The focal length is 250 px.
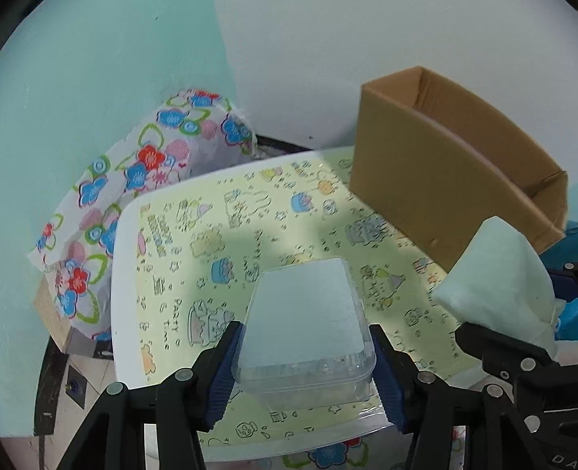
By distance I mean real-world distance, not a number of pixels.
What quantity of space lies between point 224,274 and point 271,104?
0.377 m

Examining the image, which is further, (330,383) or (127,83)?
(127,83)

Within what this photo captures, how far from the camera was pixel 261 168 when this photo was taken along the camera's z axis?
1.200 feet

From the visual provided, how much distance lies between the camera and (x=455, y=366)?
0.677ft

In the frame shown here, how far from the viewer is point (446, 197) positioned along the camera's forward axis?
21.4 cm

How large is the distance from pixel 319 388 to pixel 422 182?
0.224 meters

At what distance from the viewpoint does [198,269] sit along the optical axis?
0.959 feet

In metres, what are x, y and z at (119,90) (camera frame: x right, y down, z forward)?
(-0.343, -0.296, 0.348)

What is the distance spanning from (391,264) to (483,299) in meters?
0.180

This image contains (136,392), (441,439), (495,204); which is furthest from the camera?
(495,204)

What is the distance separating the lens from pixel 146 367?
224 millimetres

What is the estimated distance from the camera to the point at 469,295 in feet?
0.355

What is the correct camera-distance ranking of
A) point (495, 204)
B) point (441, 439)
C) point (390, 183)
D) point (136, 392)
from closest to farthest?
point (441, 439), point (136, 392), point (495, 204), point (390, 183)

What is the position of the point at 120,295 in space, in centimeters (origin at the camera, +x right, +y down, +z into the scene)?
(-22.3, 7.5, 26.5)

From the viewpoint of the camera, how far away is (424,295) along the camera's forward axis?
25.5 centimetres

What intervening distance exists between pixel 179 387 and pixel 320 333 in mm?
65

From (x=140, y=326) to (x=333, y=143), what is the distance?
470mm

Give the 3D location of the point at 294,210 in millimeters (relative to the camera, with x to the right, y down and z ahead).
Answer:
(7, -33, 329)

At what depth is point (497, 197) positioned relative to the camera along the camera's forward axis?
0.163 meters

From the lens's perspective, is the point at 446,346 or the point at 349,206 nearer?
the point at 446,346

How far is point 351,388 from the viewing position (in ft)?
0.304

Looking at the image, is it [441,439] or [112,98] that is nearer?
[441,439]

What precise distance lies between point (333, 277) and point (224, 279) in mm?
185
